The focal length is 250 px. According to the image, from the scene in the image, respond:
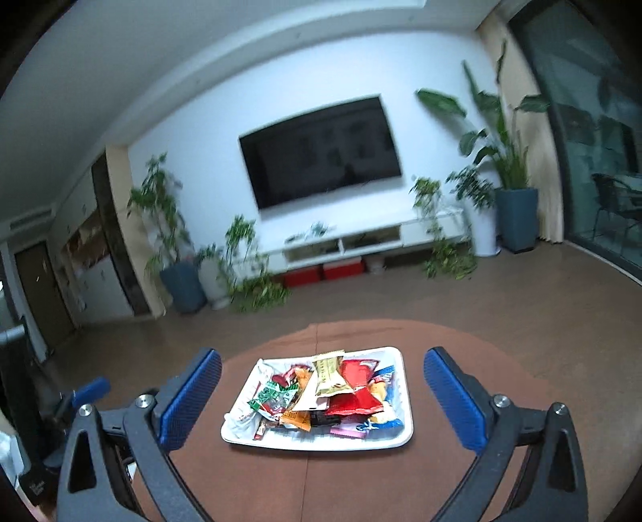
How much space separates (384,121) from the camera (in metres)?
1.737

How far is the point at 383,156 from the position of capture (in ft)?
6.077

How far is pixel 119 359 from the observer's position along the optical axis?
1702 millimetres

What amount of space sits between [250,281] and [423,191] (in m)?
1.657

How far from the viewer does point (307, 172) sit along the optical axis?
6.554ft

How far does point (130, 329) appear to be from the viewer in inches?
92.39

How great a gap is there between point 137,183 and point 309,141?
87.53 inches

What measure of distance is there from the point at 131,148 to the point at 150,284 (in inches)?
72.31

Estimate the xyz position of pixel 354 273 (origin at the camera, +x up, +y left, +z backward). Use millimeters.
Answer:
(43, -278, -2119)

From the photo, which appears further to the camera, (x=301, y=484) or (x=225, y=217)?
(x=225, y=217)

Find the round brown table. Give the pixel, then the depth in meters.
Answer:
[280,482], 0.236 meters

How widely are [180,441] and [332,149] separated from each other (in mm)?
2167

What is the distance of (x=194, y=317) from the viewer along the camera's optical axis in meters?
2.198

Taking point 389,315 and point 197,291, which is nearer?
point 389,315

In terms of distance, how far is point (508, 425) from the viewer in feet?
0.171

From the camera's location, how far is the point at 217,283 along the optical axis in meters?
2.215

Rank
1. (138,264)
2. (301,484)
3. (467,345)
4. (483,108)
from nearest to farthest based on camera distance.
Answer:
(301,484) < (467,345) < (483,108) < (138,264)

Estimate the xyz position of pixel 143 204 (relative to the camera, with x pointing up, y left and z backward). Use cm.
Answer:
(69.0, 167.8, -178.8)
